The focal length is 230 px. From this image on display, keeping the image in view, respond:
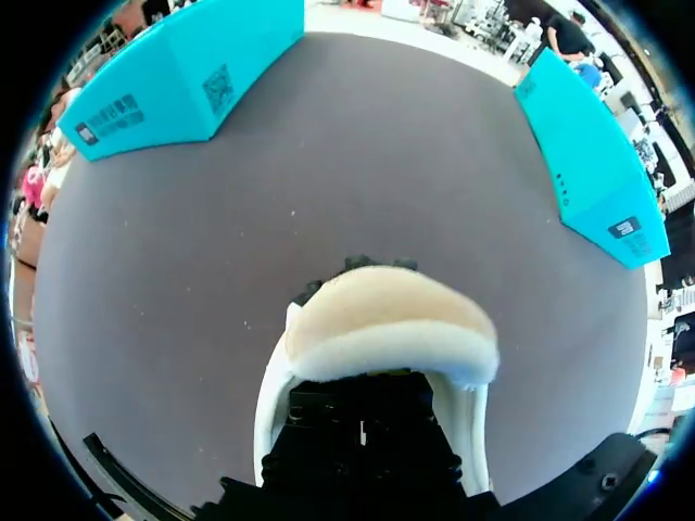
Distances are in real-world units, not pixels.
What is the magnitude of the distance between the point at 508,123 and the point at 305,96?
0.279 meters

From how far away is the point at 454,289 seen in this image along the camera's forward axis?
0.535 ft

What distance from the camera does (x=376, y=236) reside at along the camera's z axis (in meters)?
0.164

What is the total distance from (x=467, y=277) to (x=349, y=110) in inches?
7.64

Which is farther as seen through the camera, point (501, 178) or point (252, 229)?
point (501, 178)

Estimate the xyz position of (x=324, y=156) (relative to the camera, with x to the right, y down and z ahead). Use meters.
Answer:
(-0.032, -0.093, 0.175)

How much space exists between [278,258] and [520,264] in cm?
20.8

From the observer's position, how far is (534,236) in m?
0.189

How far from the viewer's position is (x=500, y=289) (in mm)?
169

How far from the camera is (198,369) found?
4.87 inches

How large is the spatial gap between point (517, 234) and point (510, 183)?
0.062m

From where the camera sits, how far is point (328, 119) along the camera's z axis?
7.31 inches

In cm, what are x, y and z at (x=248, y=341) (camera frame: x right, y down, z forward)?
(-7.8, 5.0, 13.5)

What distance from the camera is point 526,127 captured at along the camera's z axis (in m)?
0.242

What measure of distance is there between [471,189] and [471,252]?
0.064m

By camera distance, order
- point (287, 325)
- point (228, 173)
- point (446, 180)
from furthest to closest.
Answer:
point (446, 180) → point (228, 173) → point (287, 325)

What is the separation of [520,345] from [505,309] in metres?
0.039

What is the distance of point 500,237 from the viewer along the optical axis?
181mm

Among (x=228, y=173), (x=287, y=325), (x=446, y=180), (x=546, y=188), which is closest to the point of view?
(x=287, y=325)

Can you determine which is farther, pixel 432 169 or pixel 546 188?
pixel 546 188

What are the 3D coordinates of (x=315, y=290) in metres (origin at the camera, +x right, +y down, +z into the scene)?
(-0.031, 0.015, 0.149)

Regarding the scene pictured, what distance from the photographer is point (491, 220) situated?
183 millimetres
